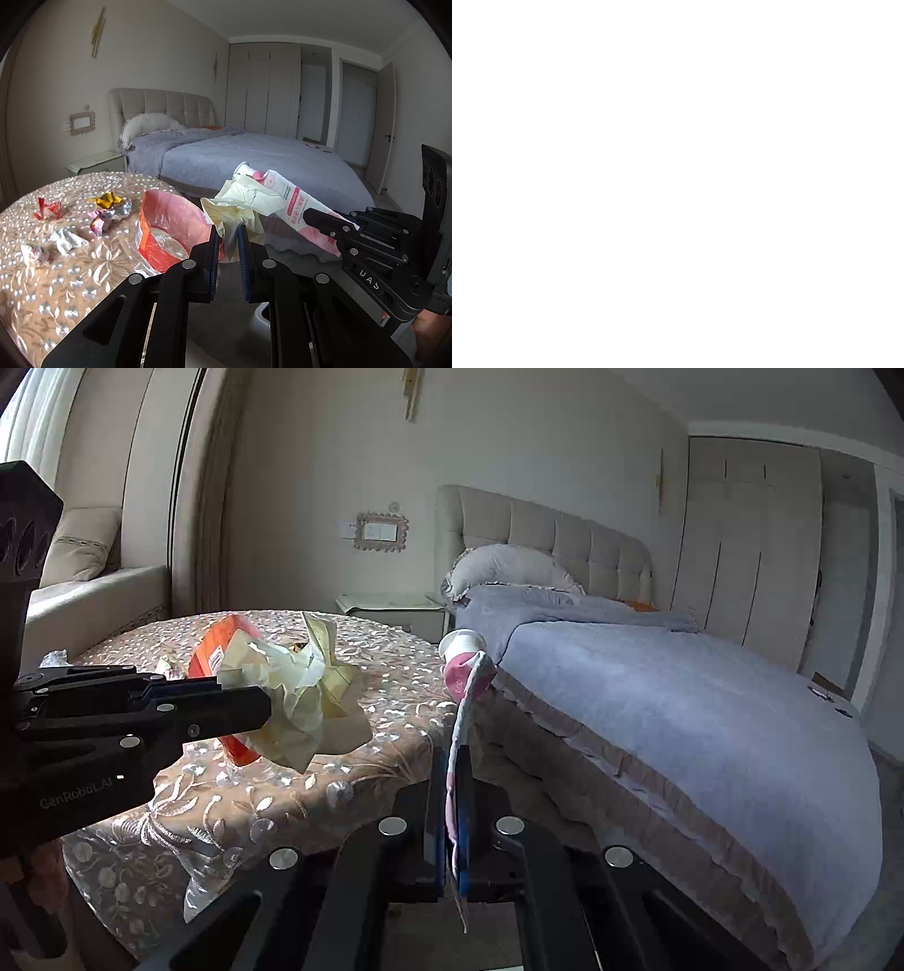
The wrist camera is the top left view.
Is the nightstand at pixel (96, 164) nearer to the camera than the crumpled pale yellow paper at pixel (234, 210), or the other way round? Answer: crumpled pale yellow paper
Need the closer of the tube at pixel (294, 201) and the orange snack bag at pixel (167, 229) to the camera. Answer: orange snack bag
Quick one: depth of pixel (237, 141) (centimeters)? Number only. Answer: 159.5
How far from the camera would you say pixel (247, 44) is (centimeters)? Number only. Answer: 263.6
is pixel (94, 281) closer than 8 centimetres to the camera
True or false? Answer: false
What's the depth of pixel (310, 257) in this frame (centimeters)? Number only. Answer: 91.0
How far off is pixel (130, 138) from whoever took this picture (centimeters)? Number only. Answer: 127.3
